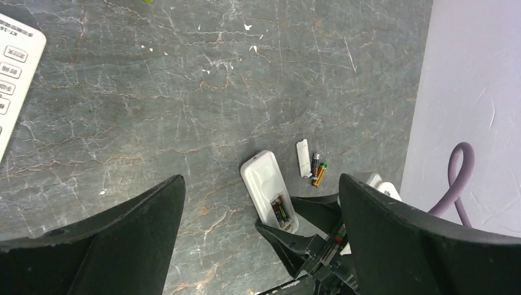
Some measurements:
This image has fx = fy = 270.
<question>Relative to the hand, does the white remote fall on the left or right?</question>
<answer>Left.</answer>
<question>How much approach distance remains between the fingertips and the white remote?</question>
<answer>Around 81 mm.</answer>
